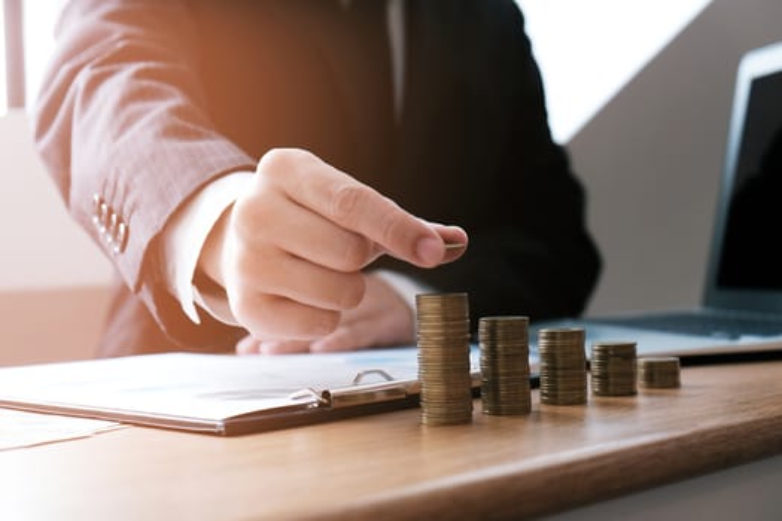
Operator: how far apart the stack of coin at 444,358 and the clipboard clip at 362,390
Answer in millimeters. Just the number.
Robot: 49
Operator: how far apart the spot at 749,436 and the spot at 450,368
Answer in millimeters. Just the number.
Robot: 130
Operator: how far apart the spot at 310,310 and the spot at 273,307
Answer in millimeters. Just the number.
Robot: 19
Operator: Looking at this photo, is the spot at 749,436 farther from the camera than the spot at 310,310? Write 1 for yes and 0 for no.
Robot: 0
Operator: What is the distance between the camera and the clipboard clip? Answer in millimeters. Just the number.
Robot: 653
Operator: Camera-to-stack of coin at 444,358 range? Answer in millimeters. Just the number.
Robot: 625
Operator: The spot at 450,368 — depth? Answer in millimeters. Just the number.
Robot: 624
